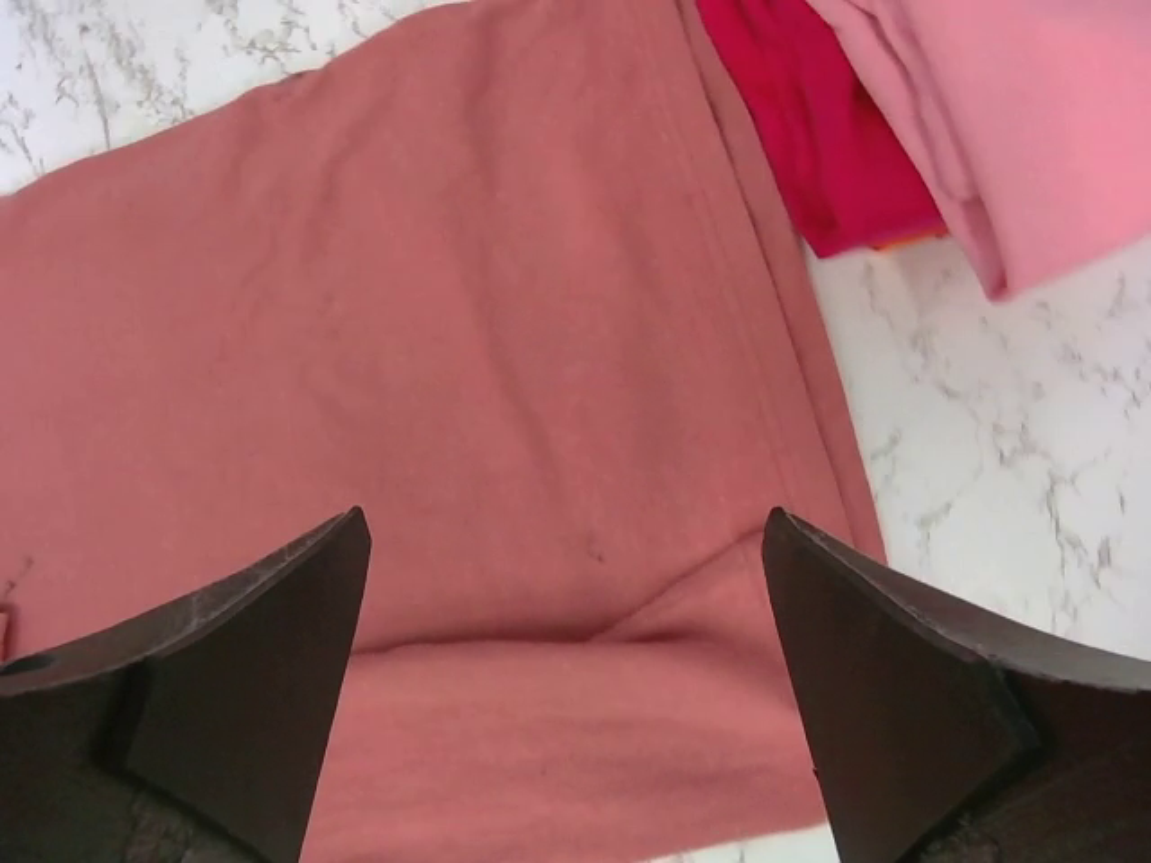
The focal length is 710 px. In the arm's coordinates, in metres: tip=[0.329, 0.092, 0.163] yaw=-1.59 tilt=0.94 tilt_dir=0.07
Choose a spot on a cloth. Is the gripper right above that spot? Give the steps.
Cloth: pixel (464, 283)
Spot straight below the gripper: (612, 507)
Error right in the picture ≈ -0.063 m
Error up in the picture ≈ 0.099 m
Picture right, in the arm's axes = (cos(yaw), sin(yaw)) = (cos(-1.59), sin(-1.59)) = (-0.019, -1.000)
Picture up, in the arm's axes = (-sin(yaw), cos(yaw)) = (1.000, -0.019)
Move = error right × picture right + error up × picture up = -0.063 × (-0.019, -1.000) + 0.099 × (1.000, -0.019) = (0.100, 0.061) m
New position = tip + move = (0.329, 0.092) + (0.100, 0.061) = (0.429, 0.153) m
Length of the move = √(0.100² + 0.061²) = 0.117 m
Lined up (within 0.02 m)? 0.117 ≥ 0.02, so no
